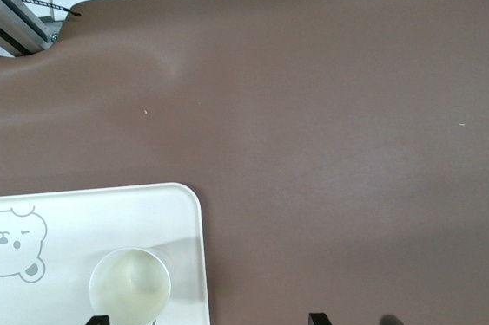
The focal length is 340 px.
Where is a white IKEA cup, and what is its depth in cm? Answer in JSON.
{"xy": [129, 287], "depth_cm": 39.5}
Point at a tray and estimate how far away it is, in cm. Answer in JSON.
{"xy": [27, 251], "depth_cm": 39.8}
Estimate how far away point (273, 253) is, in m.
0.400
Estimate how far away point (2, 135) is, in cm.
40.4
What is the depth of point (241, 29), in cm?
41.0
